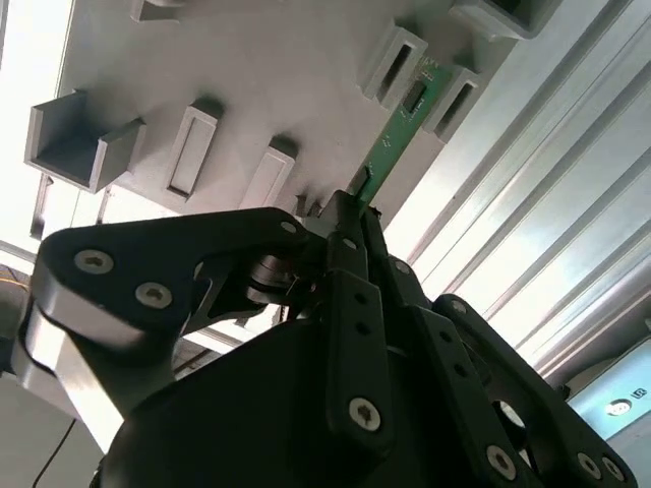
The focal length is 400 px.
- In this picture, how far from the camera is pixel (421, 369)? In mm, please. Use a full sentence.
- Pixel (421, 369) is at a depth of 89 mm.
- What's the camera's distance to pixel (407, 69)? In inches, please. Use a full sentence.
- Looking through the camera, pixel (407, 69) is about 7.6 in away.
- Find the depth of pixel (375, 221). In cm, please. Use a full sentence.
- The distance between the lens and pixel (375, 221) is 15.8 cm.
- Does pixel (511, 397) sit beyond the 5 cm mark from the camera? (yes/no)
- yes
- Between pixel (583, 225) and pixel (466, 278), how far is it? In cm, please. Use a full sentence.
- Pixel (466, 278) and pixel (583, 225) are 8.2 cm apart.
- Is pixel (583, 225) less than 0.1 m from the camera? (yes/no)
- no
